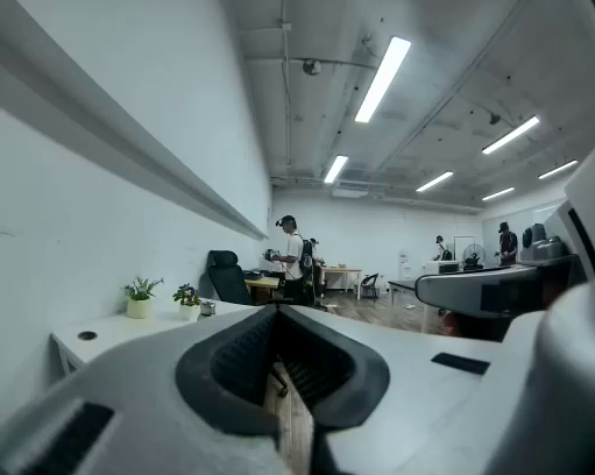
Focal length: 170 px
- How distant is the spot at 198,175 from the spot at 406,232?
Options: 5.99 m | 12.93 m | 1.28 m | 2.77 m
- 5.99 m
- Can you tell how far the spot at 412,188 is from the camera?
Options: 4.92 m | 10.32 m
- 4.92 m
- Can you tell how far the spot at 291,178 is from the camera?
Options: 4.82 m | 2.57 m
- 4.82 m
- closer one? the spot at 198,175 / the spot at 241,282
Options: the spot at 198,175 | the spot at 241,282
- the spot at 198,175
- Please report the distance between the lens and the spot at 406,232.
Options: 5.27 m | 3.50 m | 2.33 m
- 5.27 m
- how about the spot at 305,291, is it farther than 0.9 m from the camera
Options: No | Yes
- Yes
